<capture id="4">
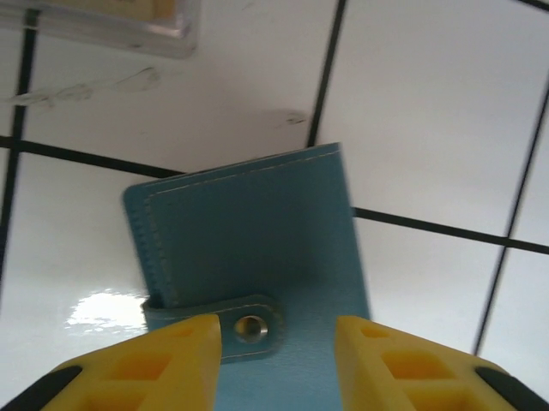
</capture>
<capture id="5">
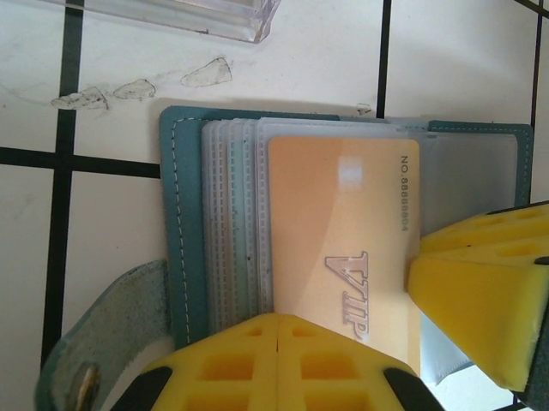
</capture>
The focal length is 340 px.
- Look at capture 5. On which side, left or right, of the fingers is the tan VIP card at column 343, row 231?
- right
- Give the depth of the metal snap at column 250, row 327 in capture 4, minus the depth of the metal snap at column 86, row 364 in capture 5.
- 4.6 cm
